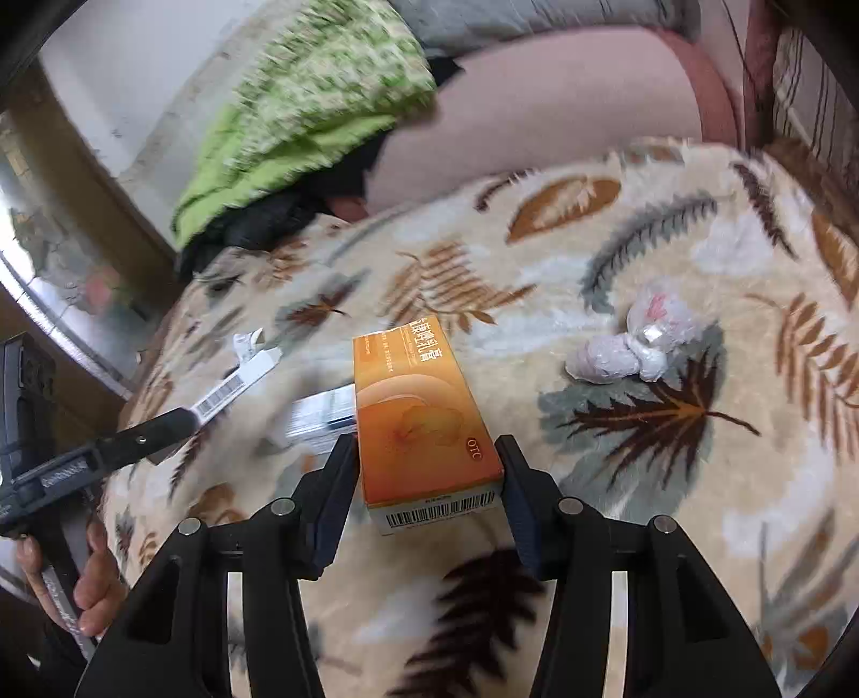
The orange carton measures 4.5 centimeters across.
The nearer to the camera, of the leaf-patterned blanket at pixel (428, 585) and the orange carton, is the orange carton.
